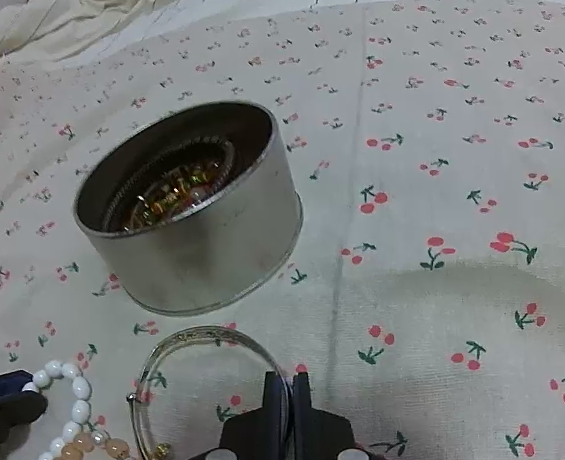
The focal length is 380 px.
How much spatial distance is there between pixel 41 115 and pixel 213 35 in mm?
221

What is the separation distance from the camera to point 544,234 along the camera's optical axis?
12.3 cm

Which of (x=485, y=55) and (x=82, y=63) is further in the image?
(x=82, y=63)

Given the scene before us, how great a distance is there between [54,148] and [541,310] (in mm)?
362

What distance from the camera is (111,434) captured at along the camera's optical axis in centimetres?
12.1

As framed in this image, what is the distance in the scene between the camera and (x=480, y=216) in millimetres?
140

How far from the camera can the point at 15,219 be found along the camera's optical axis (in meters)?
0.239

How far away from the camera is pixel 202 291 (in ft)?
0.486

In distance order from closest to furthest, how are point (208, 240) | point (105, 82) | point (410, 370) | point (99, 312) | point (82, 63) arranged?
point (410, 370)
point (208, 240)
point (99, 312)
point (105, 82)
point (82, 63)

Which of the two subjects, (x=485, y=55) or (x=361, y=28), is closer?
(x=485, y=55)

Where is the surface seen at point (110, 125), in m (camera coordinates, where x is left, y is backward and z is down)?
(0.148, -0.301, -0.096)

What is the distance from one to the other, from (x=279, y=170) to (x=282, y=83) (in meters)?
0.153

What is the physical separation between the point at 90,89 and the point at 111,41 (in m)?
0.257

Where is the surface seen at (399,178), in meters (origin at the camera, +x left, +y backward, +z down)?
(-0.054, -0.171, -0.025)

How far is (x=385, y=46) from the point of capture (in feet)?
0.926

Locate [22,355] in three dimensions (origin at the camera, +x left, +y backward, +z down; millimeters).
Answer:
(132, -152, 57)

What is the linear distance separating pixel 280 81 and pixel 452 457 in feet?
0.875

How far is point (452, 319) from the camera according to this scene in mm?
118

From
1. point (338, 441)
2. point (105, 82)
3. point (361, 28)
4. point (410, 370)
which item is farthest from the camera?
point (105, 82)

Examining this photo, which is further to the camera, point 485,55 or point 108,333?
point 485,55

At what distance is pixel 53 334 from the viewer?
158 mm

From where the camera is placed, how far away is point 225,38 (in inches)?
14.51

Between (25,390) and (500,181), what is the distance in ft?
0.770
